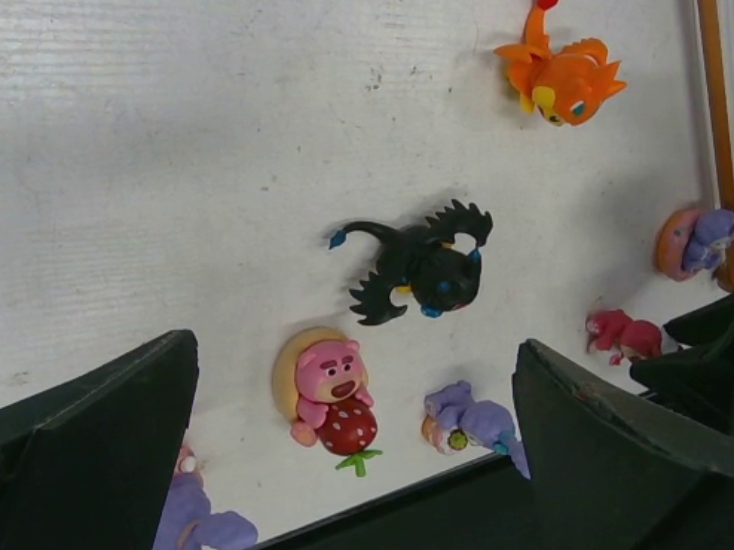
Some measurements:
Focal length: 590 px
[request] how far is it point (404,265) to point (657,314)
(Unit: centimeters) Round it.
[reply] Estimated: 31 centimeters.
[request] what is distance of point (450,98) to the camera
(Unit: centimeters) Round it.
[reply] Estimated at 34 centimeters.
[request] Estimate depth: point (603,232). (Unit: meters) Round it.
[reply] Point (603,232) sits about 0.44 meters away.
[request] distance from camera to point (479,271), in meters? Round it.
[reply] Close to 0.30 meters.
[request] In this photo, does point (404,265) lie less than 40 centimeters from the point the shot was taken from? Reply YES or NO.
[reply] YES
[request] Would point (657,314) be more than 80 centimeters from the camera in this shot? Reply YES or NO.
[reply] NO
